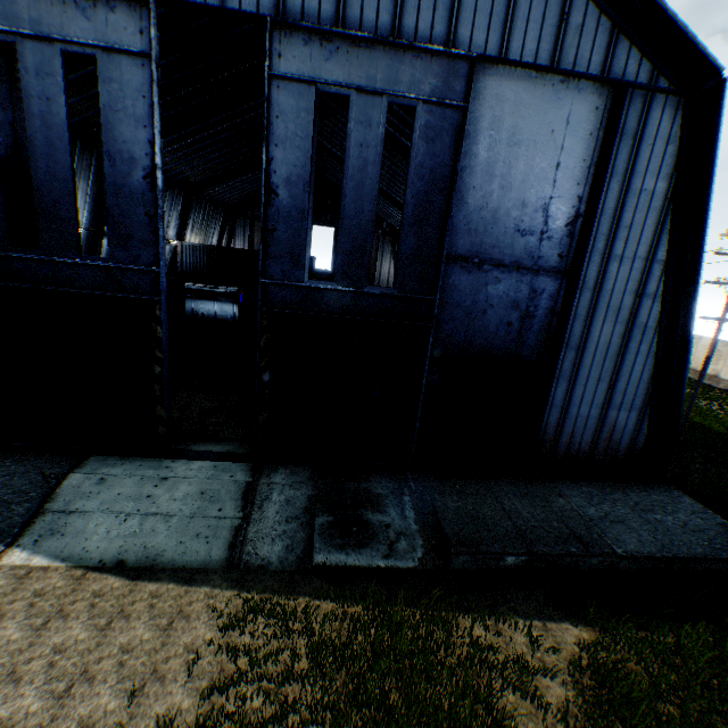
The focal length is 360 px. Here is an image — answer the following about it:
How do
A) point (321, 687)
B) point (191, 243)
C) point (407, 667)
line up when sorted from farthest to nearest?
point (191, 243) > point (407, 667) > point (321, 687)

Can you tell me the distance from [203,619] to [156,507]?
3.07 m

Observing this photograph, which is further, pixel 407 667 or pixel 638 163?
pixel 638 163

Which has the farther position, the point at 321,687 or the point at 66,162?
the point at 66,162

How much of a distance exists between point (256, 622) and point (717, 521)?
12133mm

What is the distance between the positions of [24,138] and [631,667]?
1675cm

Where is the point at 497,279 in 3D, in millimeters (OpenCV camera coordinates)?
(3603, -2284, 9812)

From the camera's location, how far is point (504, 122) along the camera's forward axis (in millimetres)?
8805

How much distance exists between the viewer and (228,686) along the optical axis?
17.6ft

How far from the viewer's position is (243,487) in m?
9.29

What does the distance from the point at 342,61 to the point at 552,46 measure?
16.1ft

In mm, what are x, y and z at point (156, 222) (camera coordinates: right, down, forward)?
(-4923, -3359, 8633)

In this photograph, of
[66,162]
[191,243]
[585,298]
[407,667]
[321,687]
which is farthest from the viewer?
[191,243]

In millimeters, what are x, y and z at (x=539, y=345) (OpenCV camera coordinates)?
(5036, -538, 10430)

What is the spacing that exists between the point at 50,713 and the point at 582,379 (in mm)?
13056

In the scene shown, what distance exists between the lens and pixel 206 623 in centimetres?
644

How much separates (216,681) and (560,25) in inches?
576

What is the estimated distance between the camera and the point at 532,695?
18.8 ft

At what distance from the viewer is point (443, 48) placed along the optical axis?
8.23m

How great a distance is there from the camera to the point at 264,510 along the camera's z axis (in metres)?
8.83

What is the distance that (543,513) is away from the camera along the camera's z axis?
9.48 m

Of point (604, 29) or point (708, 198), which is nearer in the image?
point (604, 29)

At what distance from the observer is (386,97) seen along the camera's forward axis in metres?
8.31
